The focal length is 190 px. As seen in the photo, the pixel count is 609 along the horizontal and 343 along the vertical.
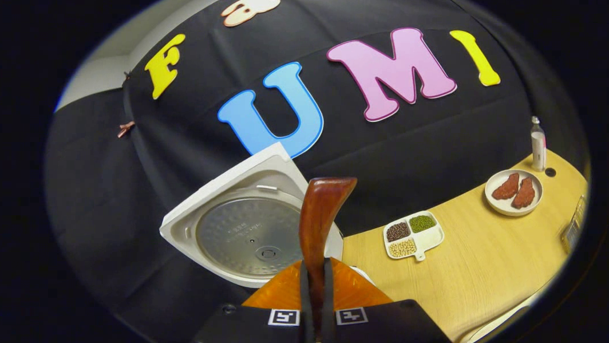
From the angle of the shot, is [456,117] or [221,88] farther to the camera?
[221,88]

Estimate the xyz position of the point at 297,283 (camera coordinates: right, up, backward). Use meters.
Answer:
(-0.005, -0.078, -0.093)

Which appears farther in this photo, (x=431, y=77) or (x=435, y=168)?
(x=435, y=168)

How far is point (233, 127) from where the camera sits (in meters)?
0.559

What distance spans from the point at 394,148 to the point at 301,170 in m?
0.311

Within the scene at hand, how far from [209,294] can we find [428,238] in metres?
1.033

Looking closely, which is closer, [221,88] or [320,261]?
[320,261]

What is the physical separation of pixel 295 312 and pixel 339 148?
53.6 cm

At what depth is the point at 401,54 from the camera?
400 mm

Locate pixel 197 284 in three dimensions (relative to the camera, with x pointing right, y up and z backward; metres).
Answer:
(-0.557, -0.639, -0.637)

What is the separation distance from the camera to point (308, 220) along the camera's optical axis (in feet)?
0.333

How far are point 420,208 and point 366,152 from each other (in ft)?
1.072

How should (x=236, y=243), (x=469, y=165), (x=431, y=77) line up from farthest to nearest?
(x=469, y=165)
(x=431, y=77)
(x=236, y=243)

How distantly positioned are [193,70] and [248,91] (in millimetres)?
279

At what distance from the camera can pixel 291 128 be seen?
0.561 meters

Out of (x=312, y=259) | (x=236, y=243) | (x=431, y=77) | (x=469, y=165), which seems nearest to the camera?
(x=312, y=259)

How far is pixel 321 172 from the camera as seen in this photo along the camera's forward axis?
1.954 ft

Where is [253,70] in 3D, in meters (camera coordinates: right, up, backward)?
(-0.175, 0.384, -0.508)

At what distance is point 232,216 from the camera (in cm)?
21.2

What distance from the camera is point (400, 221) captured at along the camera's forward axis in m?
0.487

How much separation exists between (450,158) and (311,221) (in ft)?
2.050

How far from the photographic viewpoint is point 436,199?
21.30 inches

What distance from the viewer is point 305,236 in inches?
4.08
